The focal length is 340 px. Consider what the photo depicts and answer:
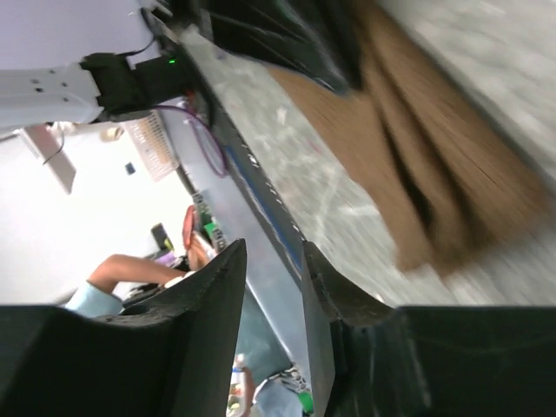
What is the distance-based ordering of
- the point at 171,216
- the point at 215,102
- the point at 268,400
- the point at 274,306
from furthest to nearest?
the point at 171,216, the point at 268,400, the point at 274,306, the point at 215,102

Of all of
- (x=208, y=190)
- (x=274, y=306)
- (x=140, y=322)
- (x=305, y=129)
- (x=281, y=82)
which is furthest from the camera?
(x=208, y=190)

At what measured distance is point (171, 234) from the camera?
2.60 m

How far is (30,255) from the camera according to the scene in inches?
93.02

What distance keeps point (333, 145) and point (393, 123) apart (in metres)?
0.06

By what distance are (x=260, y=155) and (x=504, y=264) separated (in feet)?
0.93

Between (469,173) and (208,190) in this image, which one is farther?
(208,190)

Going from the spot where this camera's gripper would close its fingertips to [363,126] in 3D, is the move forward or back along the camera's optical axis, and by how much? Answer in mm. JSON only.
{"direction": "forward", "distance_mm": 34}

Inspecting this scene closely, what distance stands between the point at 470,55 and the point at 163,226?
265.8 cm

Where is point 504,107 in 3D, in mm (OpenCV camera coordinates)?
(84, -38, 130)

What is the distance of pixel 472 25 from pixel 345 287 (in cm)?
11.1

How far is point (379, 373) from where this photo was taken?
44 mm

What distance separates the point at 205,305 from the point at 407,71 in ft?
0.42

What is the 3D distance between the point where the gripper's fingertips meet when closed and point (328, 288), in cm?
6.1

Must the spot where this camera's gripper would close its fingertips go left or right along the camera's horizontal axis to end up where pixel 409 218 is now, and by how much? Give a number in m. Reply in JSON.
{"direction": "right", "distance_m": 0.069}

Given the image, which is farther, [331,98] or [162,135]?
[162,135]

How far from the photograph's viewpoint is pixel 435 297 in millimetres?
218

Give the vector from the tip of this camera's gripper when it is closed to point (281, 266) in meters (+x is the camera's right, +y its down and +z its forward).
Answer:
(0.001, 0.070, 0.358)

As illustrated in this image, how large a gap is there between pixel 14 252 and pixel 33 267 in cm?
15.7

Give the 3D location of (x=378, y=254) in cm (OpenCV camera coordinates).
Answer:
(7.1, 3.6, 25.8)

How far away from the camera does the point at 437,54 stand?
145 mm

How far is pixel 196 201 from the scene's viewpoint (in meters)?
0.96

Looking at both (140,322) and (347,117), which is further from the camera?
(347,117)

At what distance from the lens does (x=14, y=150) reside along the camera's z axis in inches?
92.52

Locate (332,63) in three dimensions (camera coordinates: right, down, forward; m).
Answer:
(0.022, -0.066, 0.158)

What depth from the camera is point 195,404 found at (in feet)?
0.25

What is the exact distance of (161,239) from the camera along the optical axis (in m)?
2.59
